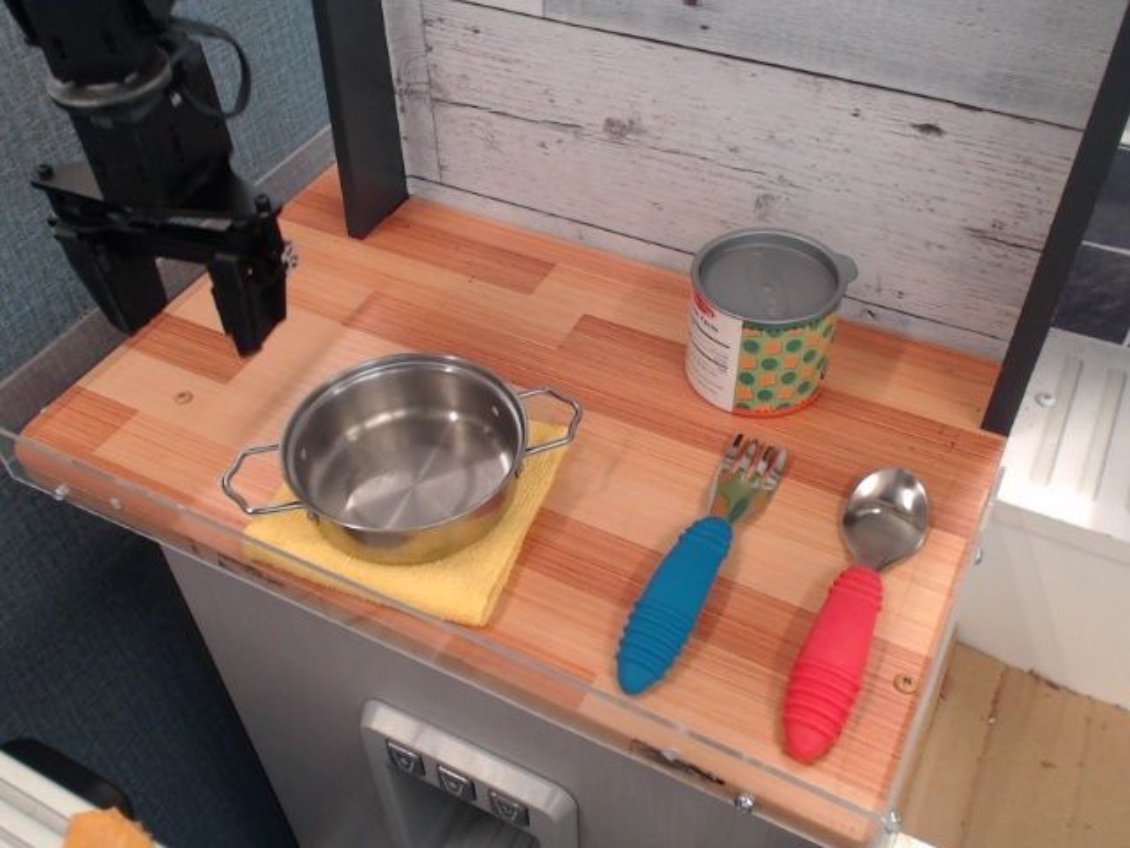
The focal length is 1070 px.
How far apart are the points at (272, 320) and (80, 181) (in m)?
0.085
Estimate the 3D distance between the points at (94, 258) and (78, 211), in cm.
1.8
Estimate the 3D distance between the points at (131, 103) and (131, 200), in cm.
4.3
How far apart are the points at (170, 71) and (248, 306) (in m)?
0.085
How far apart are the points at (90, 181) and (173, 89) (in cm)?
5.4
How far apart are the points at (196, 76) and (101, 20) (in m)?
0.047
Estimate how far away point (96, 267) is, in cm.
40.7
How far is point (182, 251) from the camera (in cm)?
40.0
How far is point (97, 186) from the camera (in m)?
0.393
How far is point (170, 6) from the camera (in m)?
0.360
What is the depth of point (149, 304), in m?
0.441
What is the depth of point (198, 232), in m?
0.400
